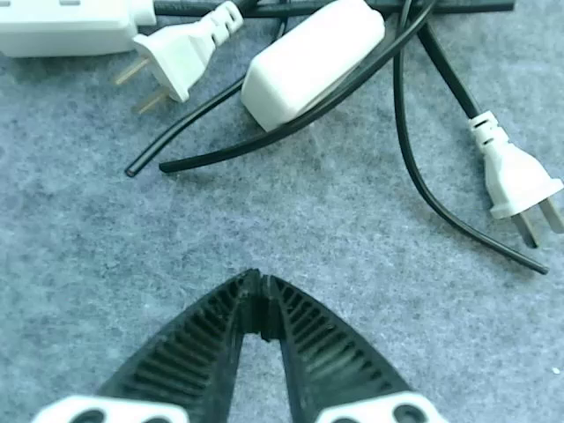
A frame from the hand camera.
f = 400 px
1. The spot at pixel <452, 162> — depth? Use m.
roughly 0.161 m
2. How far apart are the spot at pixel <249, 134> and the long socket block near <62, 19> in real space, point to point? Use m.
roughly 0.076 m
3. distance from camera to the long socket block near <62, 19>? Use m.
roughly 0.140 m
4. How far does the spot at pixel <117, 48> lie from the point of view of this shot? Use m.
roughly 0.150 m
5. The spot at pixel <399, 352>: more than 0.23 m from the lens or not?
nope
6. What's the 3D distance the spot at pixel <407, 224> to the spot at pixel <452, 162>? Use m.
roughly 0.033 m
